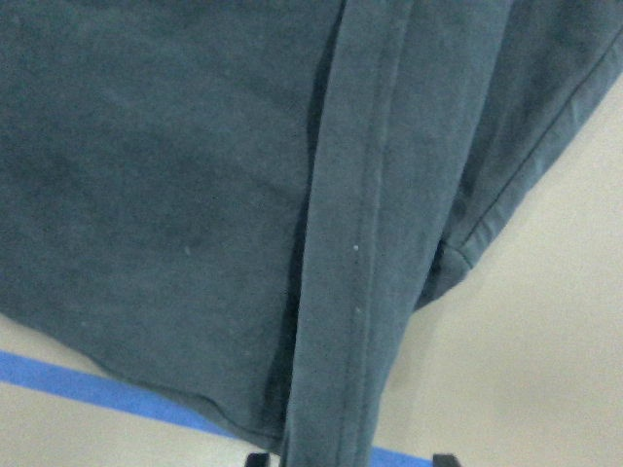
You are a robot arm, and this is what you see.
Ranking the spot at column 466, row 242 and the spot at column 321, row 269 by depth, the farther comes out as the spot at column 466, row 242.
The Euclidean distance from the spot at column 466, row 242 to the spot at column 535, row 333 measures 5.6 cm.
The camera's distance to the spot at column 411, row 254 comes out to 14.8 cm.
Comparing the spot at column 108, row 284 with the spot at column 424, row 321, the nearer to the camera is the spot at column 108, row 284.
